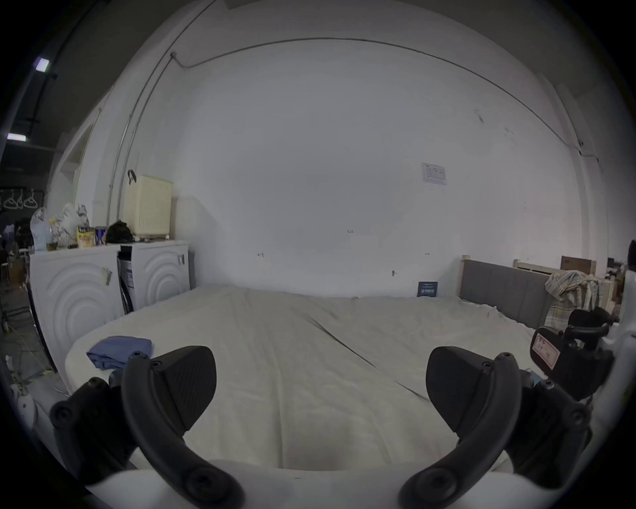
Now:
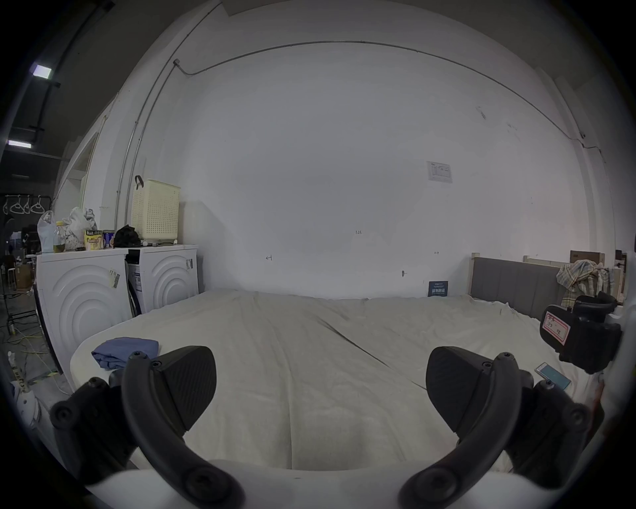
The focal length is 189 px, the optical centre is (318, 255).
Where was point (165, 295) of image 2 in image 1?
[156, 291]
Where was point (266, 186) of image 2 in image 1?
[259, 182]
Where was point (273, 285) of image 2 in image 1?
[264, 281]
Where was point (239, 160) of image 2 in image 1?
[233, 155]
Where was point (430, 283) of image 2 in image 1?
[420, 284]
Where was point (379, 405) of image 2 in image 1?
[365, 404]
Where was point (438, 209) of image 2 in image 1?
[430, 210]
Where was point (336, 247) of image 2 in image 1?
[327, 245]
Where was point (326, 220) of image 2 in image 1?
[318, 218]
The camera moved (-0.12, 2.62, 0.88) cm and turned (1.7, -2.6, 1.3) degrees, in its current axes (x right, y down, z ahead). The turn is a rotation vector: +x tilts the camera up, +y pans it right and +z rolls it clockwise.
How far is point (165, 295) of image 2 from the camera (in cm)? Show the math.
Same point in image 1: (156, 291)
Lens distortion: too large to triangulate
Estimated depth ≈ 94.2 cm
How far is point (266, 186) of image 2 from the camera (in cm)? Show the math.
Same point in image 1: (259, 182)
Lens distortion: small
Corrected for the turn = (259, 182) rotated by (-1.7, 2.6, -1.3) degrees = (267, 190)
Parallax in y = 190 - 186 = 4 px, too small to triangulate
Estimated depth ≈ 135.2 cm
